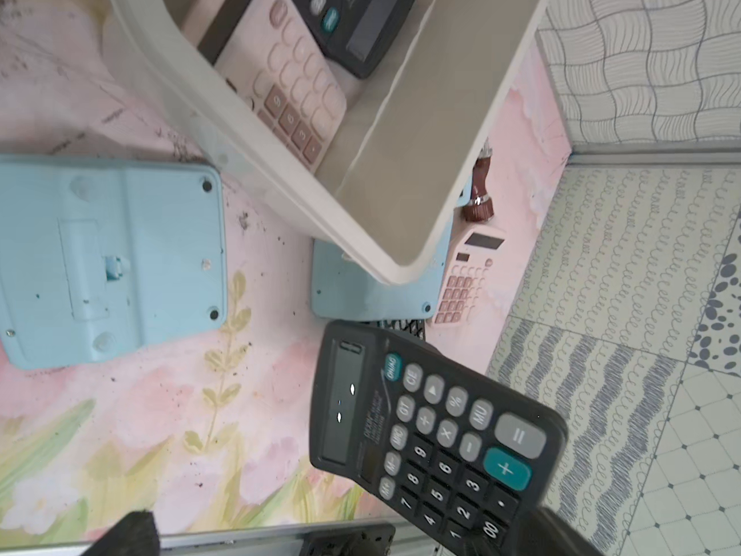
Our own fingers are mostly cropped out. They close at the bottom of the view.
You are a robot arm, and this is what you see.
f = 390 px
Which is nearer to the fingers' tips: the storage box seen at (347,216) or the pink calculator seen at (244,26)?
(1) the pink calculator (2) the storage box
(2)
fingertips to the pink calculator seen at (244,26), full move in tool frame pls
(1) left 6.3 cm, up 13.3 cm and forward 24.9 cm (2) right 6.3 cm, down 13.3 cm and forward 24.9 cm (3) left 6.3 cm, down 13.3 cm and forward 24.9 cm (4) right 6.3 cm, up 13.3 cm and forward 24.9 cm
(1)
